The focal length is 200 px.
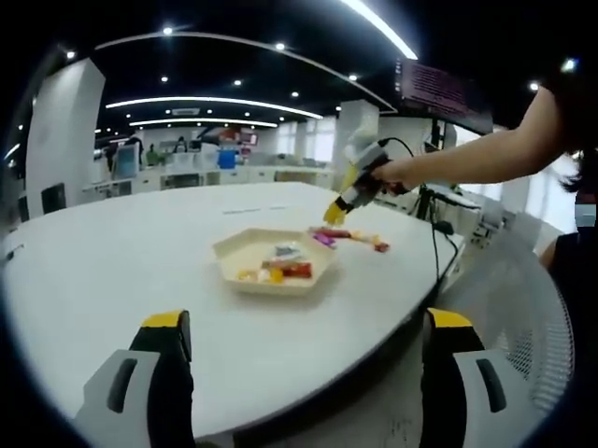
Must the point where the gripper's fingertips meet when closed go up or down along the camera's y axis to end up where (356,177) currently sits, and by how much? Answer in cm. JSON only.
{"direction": "up", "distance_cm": 14.5}

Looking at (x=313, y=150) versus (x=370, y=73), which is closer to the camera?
(x=370, y=73)

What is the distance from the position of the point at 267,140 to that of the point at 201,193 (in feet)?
17.26

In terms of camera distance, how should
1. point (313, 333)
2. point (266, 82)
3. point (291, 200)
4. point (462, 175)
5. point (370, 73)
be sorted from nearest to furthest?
point (313, 333) < point (462, 175) < point (291, 200) < point (370, 73) < point (266, 82)

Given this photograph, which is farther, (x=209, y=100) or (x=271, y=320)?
(x=209, y=100)

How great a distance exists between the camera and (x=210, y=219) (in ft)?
1.77

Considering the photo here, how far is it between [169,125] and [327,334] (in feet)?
23.87

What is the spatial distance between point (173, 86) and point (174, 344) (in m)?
5.26

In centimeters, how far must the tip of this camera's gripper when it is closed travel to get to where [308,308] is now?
14.2

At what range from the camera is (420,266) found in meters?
0.38

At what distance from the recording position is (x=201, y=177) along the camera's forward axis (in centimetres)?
299.9

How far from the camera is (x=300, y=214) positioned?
2.221ft

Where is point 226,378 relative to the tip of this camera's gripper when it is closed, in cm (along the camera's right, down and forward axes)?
(-7.2, 9.3, 1.1)

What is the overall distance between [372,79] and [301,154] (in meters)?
2.92

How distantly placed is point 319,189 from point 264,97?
452.5cm

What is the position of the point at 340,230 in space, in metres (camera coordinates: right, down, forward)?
(0.095, 0.008, 0.525)

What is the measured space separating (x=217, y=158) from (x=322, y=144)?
11.401 feet

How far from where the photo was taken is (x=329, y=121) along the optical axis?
4.85 metres

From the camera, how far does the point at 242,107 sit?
4.88m

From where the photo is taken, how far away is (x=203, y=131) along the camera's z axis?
5274 millimetres

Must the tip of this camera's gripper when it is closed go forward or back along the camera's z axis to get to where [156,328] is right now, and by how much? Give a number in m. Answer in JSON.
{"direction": "back", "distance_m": 0.057}

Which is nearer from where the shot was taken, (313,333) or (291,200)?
(313,333)

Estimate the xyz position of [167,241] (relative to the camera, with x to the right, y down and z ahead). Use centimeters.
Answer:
(-31.9, 3.3, 37.7)

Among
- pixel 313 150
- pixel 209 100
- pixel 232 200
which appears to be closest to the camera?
pixel 232 200

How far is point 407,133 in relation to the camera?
4.09 metres

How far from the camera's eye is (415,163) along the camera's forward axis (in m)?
0.30

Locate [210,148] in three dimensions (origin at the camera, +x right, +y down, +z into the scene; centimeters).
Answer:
(-123.4, -102.3, 222.4)
